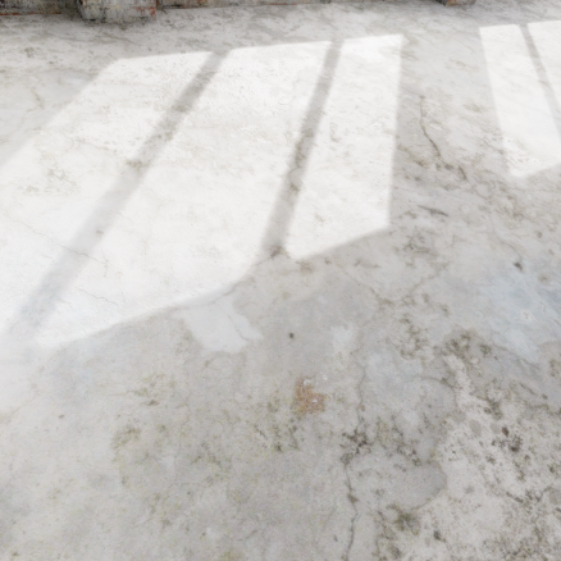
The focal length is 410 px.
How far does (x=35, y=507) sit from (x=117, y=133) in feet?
7.09

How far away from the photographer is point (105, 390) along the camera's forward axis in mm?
1548

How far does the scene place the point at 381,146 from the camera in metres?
3.24

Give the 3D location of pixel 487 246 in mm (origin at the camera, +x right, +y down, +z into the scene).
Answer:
(1290, -195, 2773)

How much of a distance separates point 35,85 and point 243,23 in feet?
7.02

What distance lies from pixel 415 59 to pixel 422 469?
408 cm

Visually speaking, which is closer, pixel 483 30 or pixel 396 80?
pixel 396 80

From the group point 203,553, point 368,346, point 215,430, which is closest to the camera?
point 203,553

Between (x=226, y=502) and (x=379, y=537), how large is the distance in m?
0.59

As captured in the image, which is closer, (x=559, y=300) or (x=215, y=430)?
(x=215, y=430)

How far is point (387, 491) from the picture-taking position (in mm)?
1594

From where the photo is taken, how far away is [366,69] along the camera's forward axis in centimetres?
403

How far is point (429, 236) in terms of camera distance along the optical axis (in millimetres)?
2695

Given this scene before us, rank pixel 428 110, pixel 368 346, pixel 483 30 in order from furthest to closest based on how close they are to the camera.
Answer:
1. pixel 483 30
2. pixel 428 110
3. pixel 368 346

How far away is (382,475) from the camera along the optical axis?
1.63 meters

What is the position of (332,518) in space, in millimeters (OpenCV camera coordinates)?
(190, 889, 1473)

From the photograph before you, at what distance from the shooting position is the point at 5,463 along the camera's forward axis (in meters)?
1.29

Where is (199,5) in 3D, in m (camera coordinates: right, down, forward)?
(-0.78, -2.53, 4.02)

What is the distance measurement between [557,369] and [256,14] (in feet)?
13.1

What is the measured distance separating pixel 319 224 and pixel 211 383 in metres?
1.23

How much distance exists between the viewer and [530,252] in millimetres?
2841

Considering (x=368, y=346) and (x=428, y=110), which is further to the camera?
(x=428, y=110)

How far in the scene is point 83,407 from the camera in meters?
1.48
